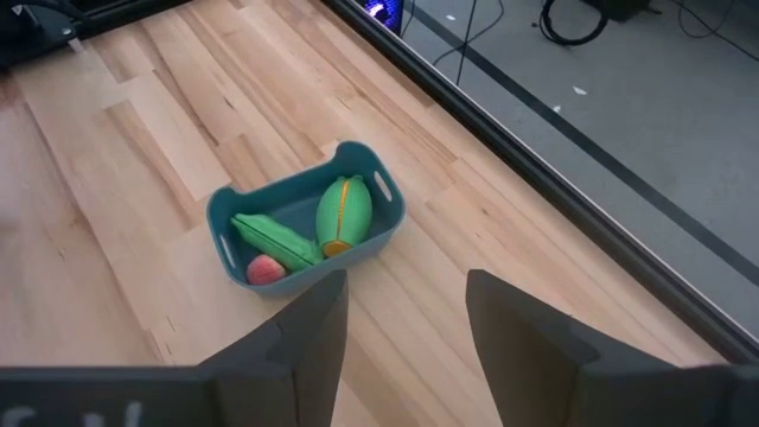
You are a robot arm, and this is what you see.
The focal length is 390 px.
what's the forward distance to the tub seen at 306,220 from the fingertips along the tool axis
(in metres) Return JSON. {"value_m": 0.261}
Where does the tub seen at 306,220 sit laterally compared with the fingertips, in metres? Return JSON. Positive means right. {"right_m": -0.080}
